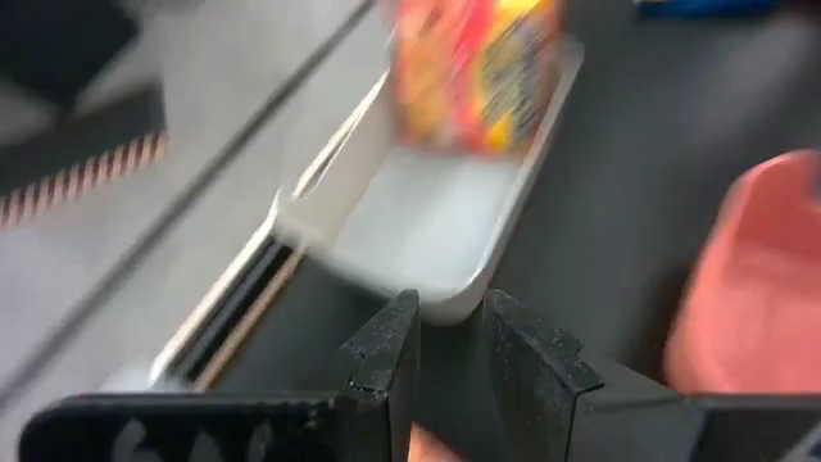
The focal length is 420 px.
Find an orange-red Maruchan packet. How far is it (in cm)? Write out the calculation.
Pixel: (471, 58)
Endpoints: (394, 76), (549, 76)
Span in pixels = 549 - 394 = 155 px
True span ~ 11.2 cm
Distance = focal length * true span / span in pixels = 420 * 11.2 / 155 = 30.3 cm
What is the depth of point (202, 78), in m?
1.820
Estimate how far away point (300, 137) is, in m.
1.553
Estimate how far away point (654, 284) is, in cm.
27.4
